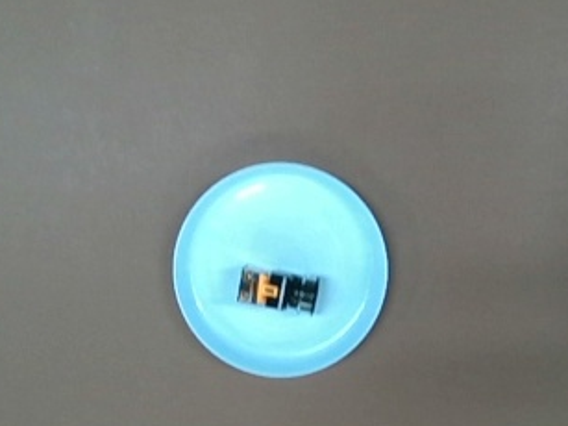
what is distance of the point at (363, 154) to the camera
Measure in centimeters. About 63.2 cm from the camera.
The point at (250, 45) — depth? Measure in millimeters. The camera is 636 mm from the point at (250, 45).
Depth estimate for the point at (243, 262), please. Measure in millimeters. Around 639 mm.
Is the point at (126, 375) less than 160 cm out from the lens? Yes.
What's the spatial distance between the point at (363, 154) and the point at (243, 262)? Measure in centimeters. Estimated: 14.2 cm.
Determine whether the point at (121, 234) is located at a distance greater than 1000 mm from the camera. No.
